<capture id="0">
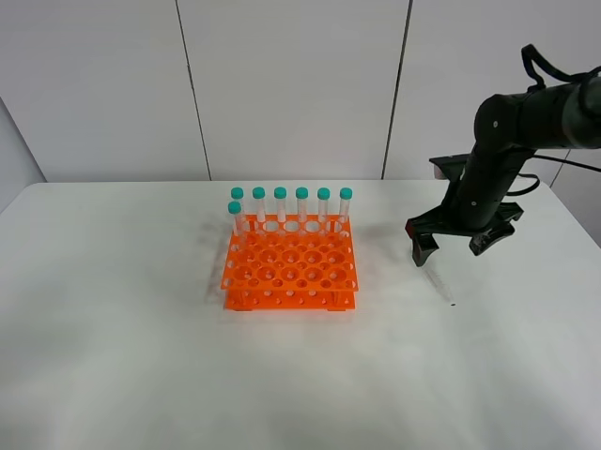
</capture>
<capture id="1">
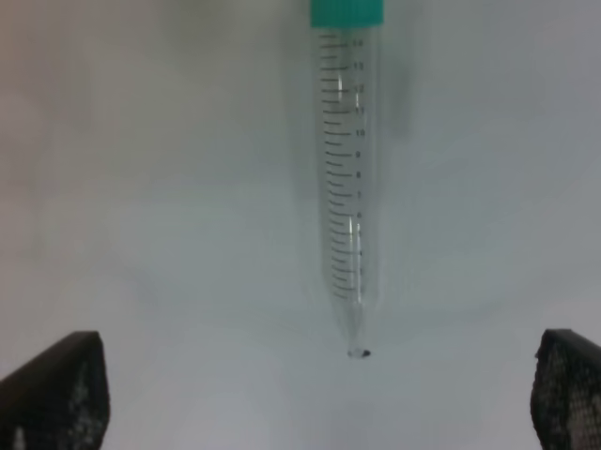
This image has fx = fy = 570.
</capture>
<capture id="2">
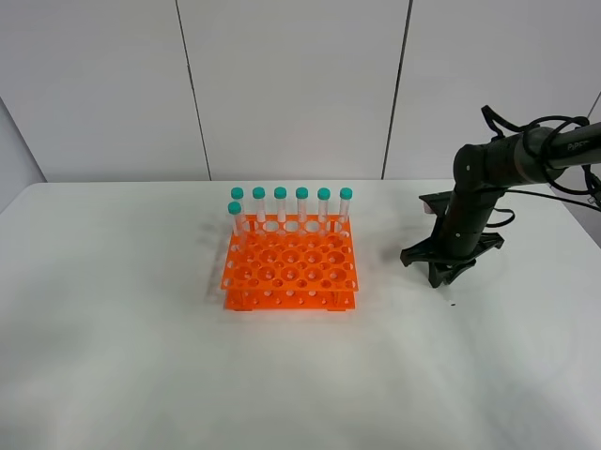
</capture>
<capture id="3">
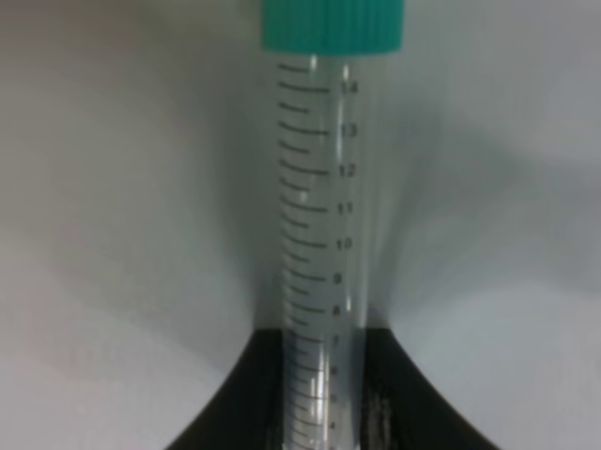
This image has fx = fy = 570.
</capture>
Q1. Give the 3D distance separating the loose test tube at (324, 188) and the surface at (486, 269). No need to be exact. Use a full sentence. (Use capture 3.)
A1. The actual distance between the loose test tube at (324, 188) and the surface at (486, 269) is close to 4 centimetres.

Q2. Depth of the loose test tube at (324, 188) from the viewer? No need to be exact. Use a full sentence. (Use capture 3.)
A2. Seen from the camera, the loose test tube at (324, 188) lies at a depth of 9 centimetres.

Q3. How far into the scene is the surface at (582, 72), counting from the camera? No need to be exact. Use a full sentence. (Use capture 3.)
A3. From the look of it, the surface at (582, 72) is 10 centimetres from the camera.

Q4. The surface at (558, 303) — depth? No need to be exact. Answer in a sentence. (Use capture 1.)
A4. The distance between the camera and the surface at (558, 303) comes out to 20 centimetres.

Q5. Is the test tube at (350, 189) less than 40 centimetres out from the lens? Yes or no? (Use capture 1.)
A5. yes

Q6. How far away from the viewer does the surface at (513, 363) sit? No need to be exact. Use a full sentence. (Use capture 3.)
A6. The camera sees the surface at (513, 363) at a depth of 12 centimetres.

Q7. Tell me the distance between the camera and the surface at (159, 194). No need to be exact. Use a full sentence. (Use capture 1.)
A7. From where the picture was taken, the surface at (159, 194) is about 19 centimetres away.

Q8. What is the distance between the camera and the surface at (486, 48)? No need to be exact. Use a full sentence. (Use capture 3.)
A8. The distance between the lens and the surface at (486, 48) is 10 centimetres.

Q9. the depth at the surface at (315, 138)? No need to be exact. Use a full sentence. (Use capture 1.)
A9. The estimated depth of the surface at (315, 138) from the camera is 19 centimetres.

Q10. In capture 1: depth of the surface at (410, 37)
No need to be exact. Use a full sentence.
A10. Measured from the camera, the surface at (410, 37) is 18 centimetres away.

